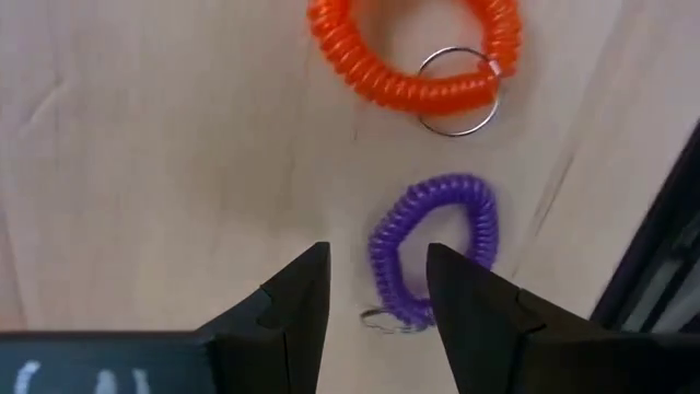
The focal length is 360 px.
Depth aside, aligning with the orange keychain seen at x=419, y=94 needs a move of 0.3 in right and 1.9 in up.
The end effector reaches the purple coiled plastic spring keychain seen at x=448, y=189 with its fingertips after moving 0.9 in right, 0.7 in up and 0.6 in forward.
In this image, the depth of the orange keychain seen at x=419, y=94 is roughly 3.9 in.
